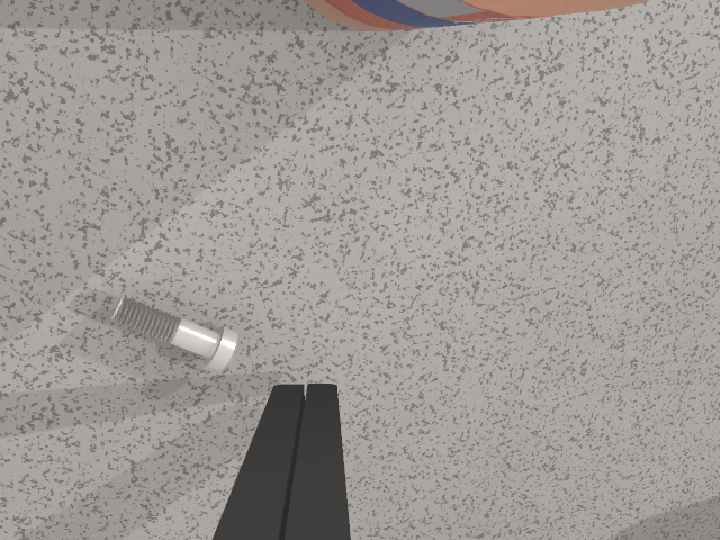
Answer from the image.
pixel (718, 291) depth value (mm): 159
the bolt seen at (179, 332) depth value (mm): 115
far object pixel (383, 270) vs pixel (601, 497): pixel (601, 497)
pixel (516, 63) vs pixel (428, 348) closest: pixel (516, 63)
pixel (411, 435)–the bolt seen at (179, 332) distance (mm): 70
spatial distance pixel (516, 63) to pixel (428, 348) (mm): 70
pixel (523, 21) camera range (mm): 117
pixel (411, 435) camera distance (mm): 150
